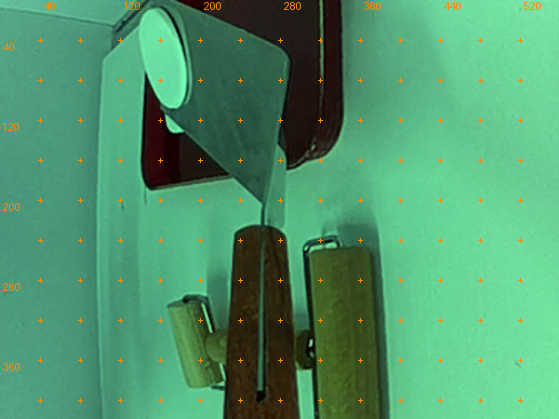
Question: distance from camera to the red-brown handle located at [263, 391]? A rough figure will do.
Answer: 10 cm

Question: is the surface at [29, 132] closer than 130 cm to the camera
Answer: yes

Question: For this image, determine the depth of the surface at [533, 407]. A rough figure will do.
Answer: 19 cm

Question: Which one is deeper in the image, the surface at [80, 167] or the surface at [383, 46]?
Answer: the surface at [80, 167]

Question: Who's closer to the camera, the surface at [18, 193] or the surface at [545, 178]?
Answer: the surface at [545, 178]

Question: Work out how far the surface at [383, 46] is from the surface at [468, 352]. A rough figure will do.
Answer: 16 cm

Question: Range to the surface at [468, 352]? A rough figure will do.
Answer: 22 cm

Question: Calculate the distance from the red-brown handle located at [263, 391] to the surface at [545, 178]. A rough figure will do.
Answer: 15 cm

